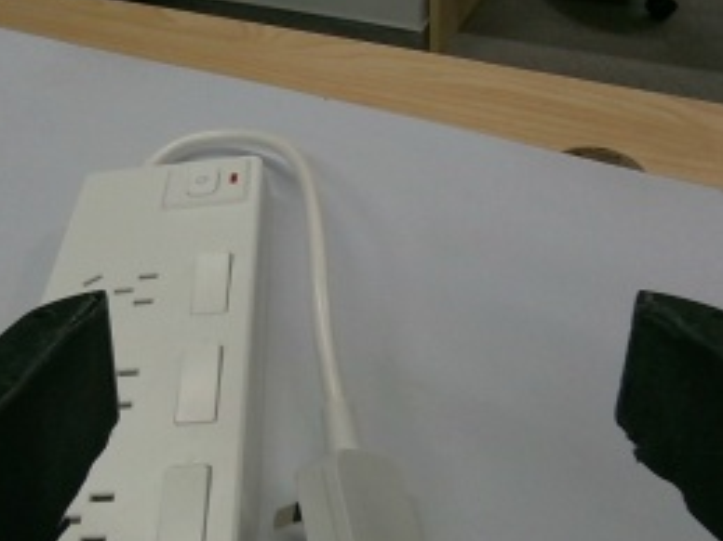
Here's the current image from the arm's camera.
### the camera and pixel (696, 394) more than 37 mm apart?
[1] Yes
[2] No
[1]

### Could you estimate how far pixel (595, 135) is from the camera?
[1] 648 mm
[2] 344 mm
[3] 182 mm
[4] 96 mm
[2]

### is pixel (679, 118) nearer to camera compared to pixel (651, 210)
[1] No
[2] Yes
[1]

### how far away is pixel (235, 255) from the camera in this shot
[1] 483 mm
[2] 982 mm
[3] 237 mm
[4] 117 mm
[3]

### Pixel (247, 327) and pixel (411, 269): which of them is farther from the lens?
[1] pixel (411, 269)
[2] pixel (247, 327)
[1]

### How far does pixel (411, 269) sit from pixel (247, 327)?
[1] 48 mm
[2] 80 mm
[2]

